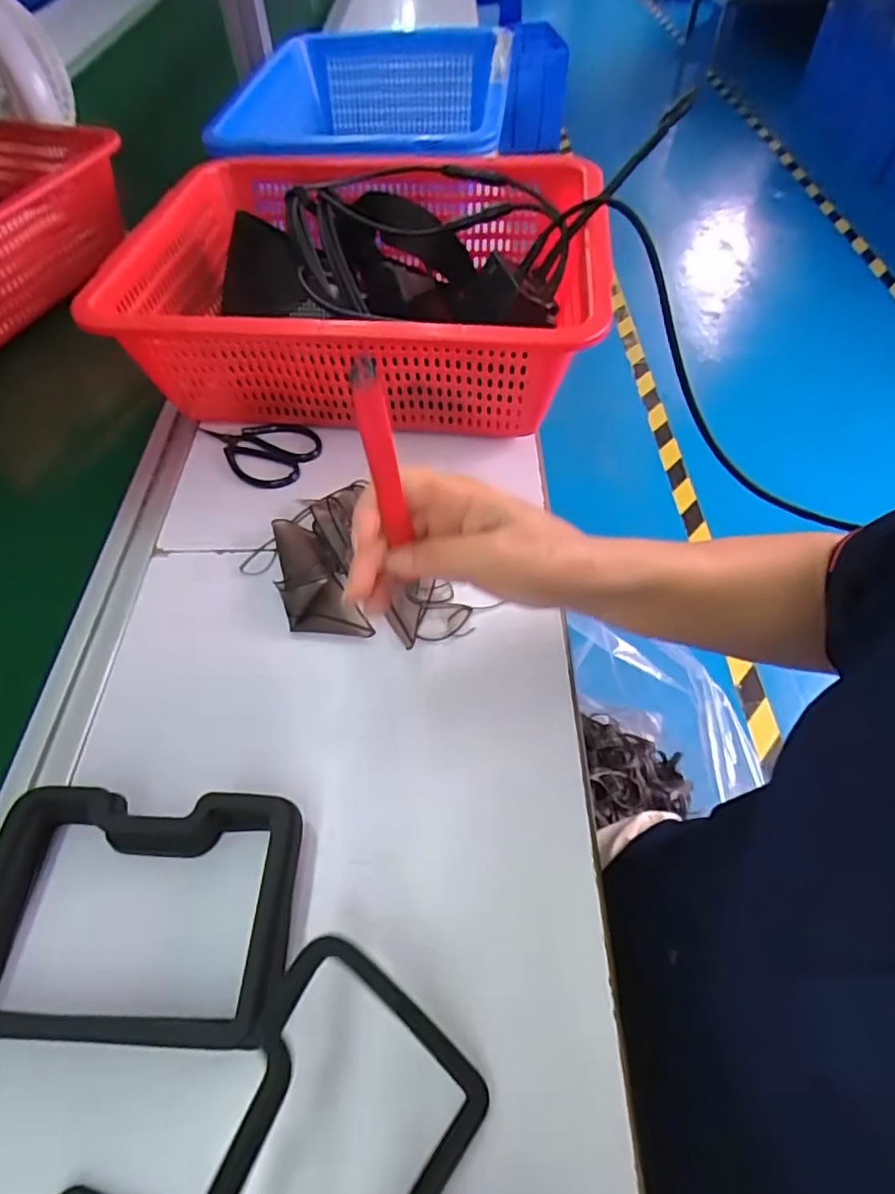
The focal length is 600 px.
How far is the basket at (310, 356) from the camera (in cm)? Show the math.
Endpoints: (70, 307), (612, 307)
Physical span ≈ 47.9 cm
Apparent span = 612 - 70 = 542 px
Distance from the camera = focal length × physical span / apparent span = 600 × 47.9 / 542 = 53.0 cm
